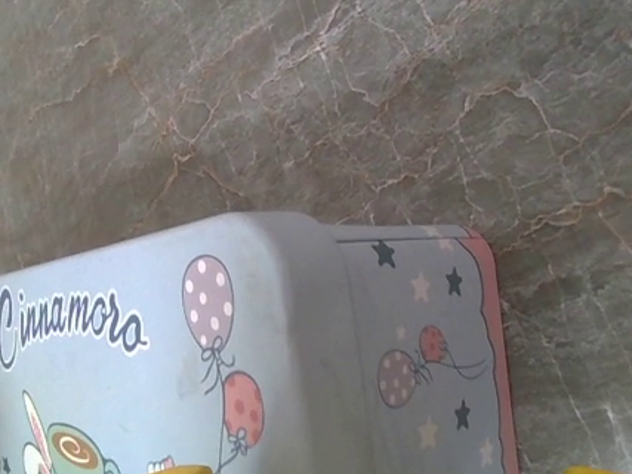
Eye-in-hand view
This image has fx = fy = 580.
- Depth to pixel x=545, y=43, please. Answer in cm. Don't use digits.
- Fourteen centimetres
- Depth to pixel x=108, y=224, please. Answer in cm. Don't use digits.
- Twenty-nine centimetres
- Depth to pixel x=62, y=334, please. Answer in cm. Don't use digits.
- Fifteen centimetres
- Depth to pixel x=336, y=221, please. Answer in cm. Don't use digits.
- Nineteen centimetres
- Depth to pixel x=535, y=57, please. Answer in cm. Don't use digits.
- Fourteen centimetres
